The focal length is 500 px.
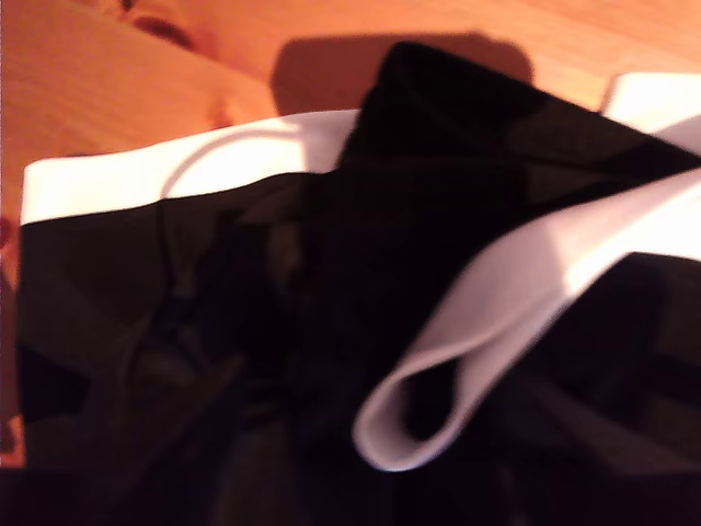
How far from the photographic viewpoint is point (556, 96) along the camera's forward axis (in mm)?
170

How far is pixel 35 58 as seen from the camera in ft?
0.777

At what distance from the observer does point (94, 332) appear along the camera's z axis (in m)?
0.226

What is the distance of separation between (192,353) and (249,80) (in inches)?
4.62

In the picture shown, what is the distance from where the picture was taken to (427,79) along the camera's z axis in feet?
0.599

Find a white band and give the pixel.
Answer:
(493, 318)

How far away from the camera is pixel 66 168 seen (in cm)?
23.6

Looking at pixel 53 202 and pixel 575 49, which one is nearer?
pixel 575 49

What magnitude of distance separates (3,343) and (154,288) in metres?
0.100

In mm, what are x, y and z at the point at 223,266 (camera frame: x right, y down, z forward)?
(-54, 2, 203)

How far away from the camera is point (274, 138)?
20.6cm

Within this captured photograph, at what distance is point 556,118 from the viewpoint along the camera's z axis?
170 mm

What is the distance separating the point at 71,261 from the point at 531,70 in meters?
0.212

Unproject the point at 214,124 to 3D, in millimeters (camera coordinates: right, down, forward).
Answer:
(-61, -60, 215)

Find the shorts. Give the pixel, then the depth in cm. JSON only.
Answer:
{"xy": [219, 330], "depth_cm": 20.7}

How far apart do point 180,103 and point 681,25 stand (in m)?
0.192

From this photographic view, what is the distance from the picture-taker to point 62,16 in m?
0.231
